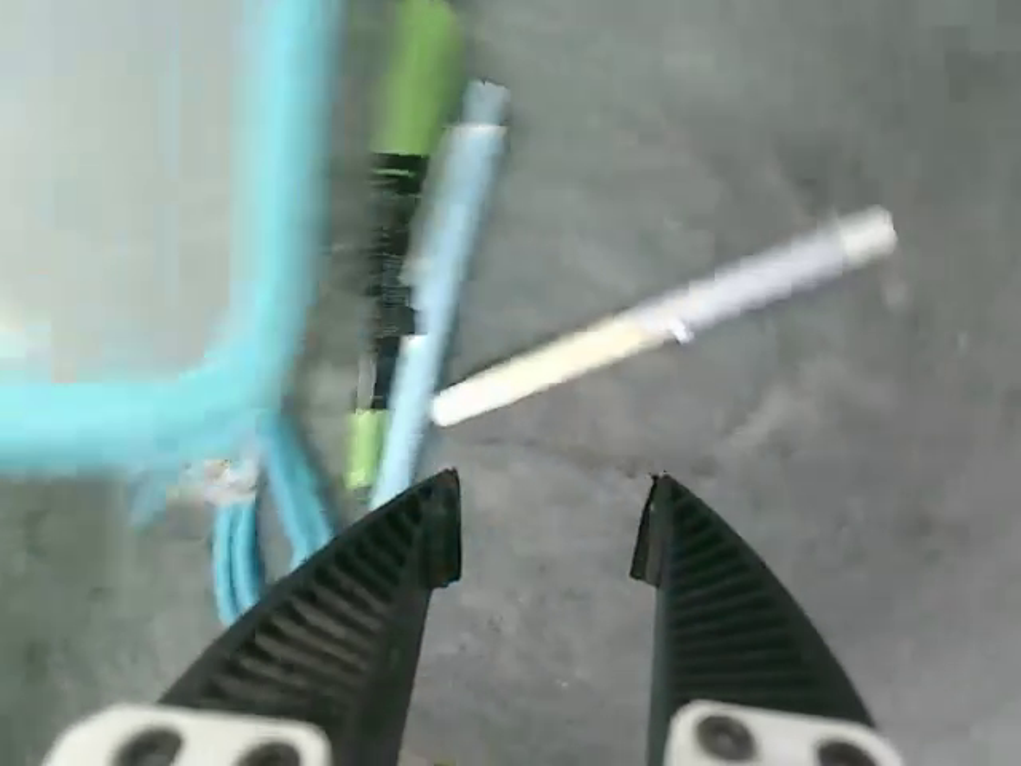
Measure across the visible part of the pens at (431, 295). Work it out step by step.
Actual size: about 1.4 cm
Opposite edges: (412, 290), (458, 302)
Size in pixels = sqrt((458 - 412)^2 + (302 - 290)^2) = 48 px
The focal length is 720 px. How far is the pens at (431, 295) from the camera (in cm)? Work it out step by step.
Depth = focal length * actual size / size in pixels = 720 * 1.4 / 48 = 21.0 cm
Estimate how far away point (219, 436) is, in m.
0.231
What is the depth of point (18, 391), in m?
0.228
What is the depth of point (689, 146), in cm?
20.8
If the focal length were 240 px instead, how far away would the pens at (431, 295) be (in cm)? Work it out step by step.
Depth = focal length * actual size / size in pixels = 240 * 1.4 / 48 = 7.0 cm
